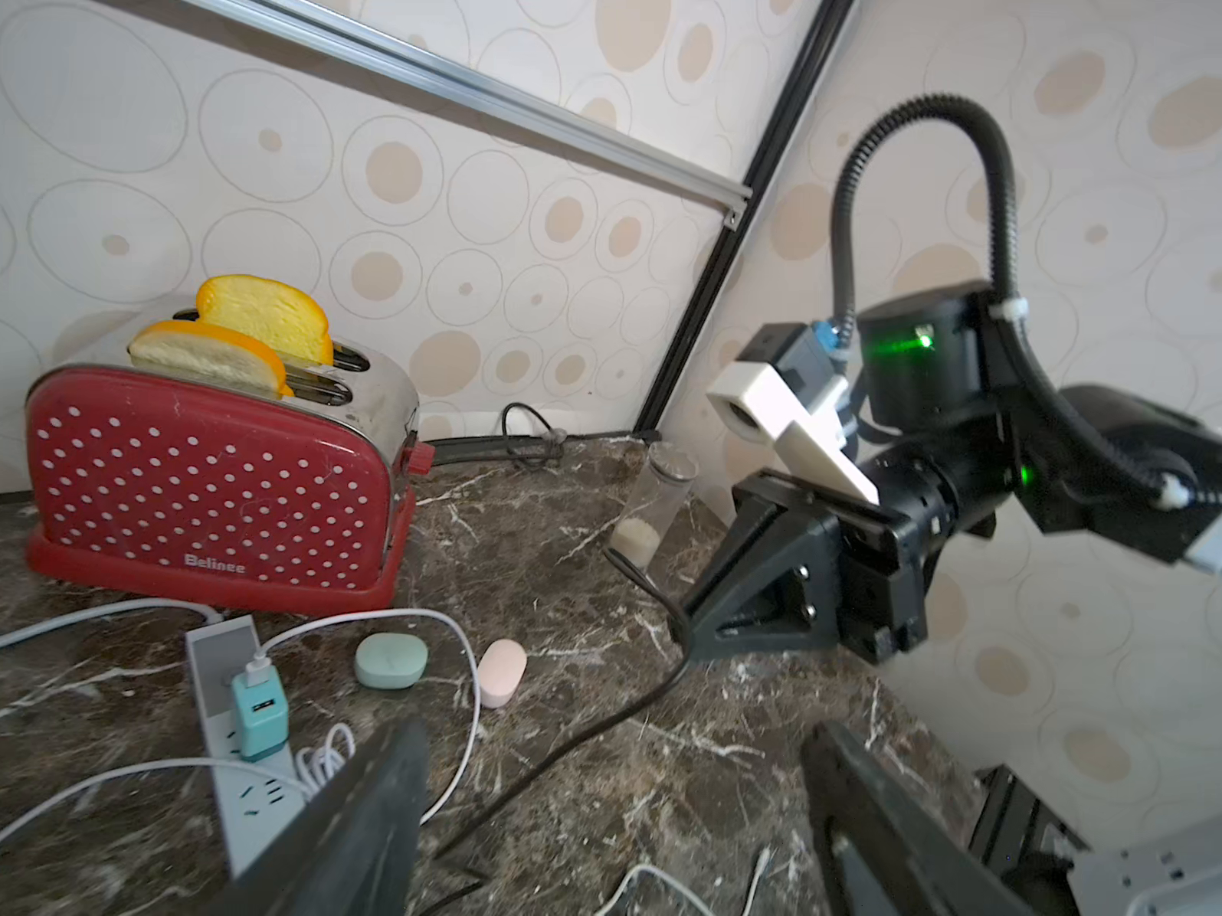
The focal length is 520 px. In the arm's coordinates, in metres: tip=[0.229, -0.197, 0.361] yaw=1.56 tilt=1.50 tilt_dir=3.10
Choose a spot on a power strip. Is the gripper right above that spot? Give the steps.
Power strip: at (260, 806)
Going straight down, the gripper lands: below the picture
Gap right in the picture: about -0.118 m
Gap up in the picture: about 0.122 m
Picture right, in the arm's axes = (cos(yaw), sin(yaw)) = (cos(1.56), sin(1.56)) = (0.011, 1.000)
Picture up, in the arm's axes = (-sin(yaw), cos(yaw)) = (-1.000, 0.011)
Move = gap right * picture right + gap up * picture up = -0.118 * (0.011, 1.000) + 0.122 * (-1.000, 0.011) = (-0.123, -0.117) m
Goal = tip + move = (0.229, -0.197) + (-0.123, -0.117) = (0.106, -0.314) m
Distance to move = sqrt((-0.123)^2 + (-0.117)^2) = 0.170 m
Lined up (within 0.02 m)? 0.170 >= 0.02, so no
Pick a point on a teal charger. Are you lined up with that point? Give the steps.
Teal charger: at (260, 707)
Going straight down, the gripper lands: below the picture
Gap right in the picture: about -0.138 m
Gap up in the picture: about 0.156 m
Picture right, in the arm's axes = (cos(yaw), sin(yaw)) = (cos(1.56), sin(1.56)) = (0.011, 1.000)
Picture up, in the arm's axes = (-sin(yaw), cos(yaw)) = (-1.000, 0.011)
Move = gap right * picture right + gap up * picture up = -0.138 * (0.011, 1.000) + 0.156 * (-1.000, 0.011) = (-0.158, -0.136) m
Goal = tip + move = (0.229, -0.197) + (-0.158, -0.136) = (0.071, -0.333) m
Distance to move = sqrt((-0.158)^2 + (-0.136)^2) = 0.208 m
Lined up (within 0.02 m)? 0.208 >= 0.02, so no
